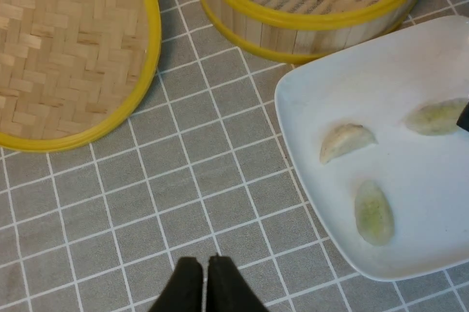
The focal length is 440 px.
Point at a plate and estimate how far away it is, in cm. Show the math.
Location: (440, 193)
Opposite edges: (372, 40), (448, 268)
Size in pixels = sqrt((448 - 372)^2 + (268 - 40)^2) = 240 px
Real size ≈ 24.0 cm
Distance = focal length * real size / size in pixels = 440 * 24.0 / 240 = 44.0 cm
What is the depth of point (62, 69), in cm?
48.7
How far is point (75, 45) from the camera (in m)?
0.488
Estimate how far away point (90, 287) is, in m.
0.425
